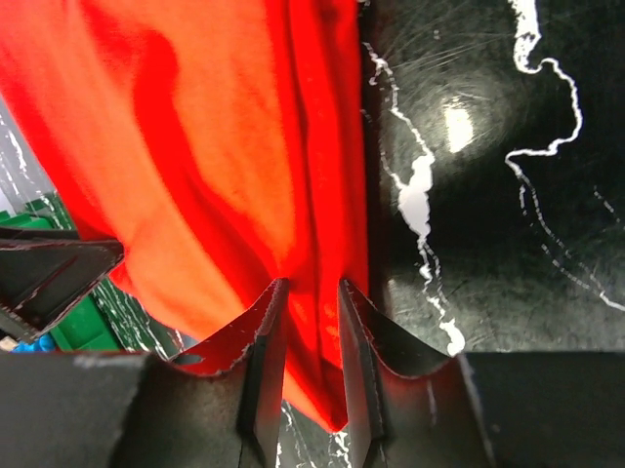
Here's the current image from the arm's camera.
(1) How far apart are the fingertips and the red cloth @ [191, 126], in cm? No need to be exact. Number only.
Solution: 8
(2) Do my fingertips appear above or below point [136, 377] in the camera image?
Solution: above
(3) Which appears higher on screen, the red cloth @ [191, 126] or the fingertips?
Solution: the red cloth @ [191, 126]
